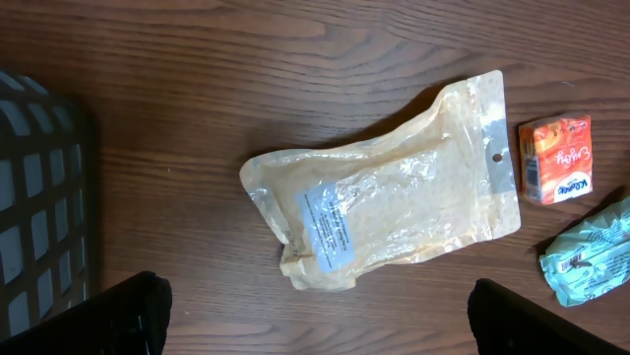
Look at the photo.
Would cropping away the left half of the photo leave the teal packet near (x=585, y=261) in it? yes
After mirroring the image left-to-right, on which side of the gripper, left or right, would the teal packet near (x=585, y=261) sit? left
